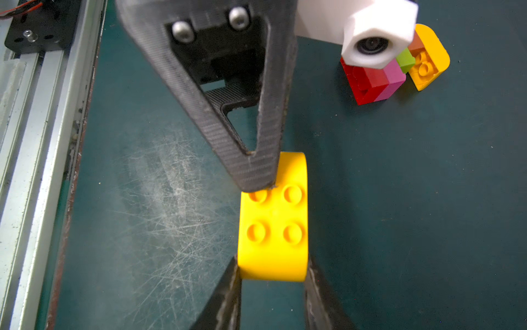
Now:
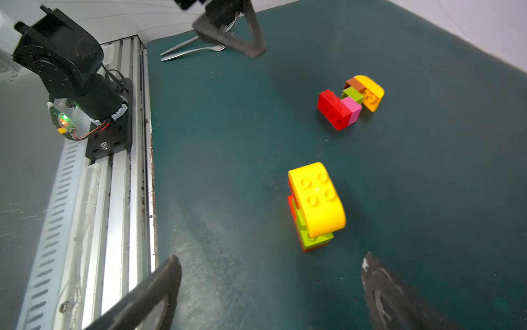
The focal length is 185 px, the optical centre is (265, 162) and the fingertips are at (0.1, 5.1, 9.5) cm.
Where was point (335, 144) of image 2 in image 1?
[348, 123]
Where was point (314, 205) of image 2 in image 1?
[260, 243]
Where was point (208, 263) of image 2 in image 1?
[131, 238]
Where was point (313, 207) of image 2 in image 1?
[256, 246]
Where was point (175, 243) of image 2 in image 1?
[97, 201]
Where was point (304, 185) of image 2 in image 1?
[257, 200]
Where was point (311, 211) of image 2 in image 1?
[251, 254]
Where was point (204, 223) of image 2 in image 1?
[139, 184]
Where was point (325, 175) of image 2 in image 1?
[300, 190]
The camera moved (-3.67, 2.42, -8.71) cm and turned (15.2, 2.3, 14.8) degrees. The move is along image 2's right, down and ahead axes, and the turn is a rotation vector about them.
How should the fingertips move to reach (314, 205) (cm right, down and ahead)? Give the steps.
Same point in image 1: (260, 243)
Lens distortion: small
Corrected for the turn = (260, 243) rotated by (-15.2, -2.3, -14.8) degrees = (283, 310)
Disparity in y = 310 - 205 = 105 px
Pixels from centre = 310 - 162 = 148 px
Depth = (focal length × move down - pixels from centre × move ahead) / disparity = (185 × 2.42 - 148 × (-8.71)) / 105 = (447.7 - (-1289.08)) / 105 = 1736.78 / 105 = 16.5 cm
Right of the camera ≈ 4.4 cm
Down from the camera ≈ 3.6 cm
From the fingertips = (right, down, depth) - fingertips = (4.4, 3.6, 16.5) - (0.1, 5.1, 9.5) = (4.3, -1.5, 7.0) cm
Between the fingers? no
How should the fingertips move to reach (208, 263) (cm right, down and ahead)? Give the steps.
Same point in image 1: (131, 238)
Lens distortion: small
Corrected for the turn = (131, 238) rotated by (-15.2, -2.3, -14.8) degrees = (128, 351)
Disparity in y = 351 - 263 = 88 px
Pixels from centre = 351 - 162 = 189 px
Depth = (focal length × move down - pixels from centre × move ahead) / disparity = (185 × 2.42 - 189 × (-8.71)) / 88 = (447.7 - (-1646.19)) / 88 = 2093.89 / 88 = 23.8 cm
Right of the camera ≈ -7.5 cm
Down from the camera ≈ 12.0 cm
From the fingertips = (right, down, depth) - fingertips = (-7.5, 12.0, 23.8) - (0.1, 5.1, 9.5) = (-7.6, 6.9, 14.3) cm
Between the fingers? no
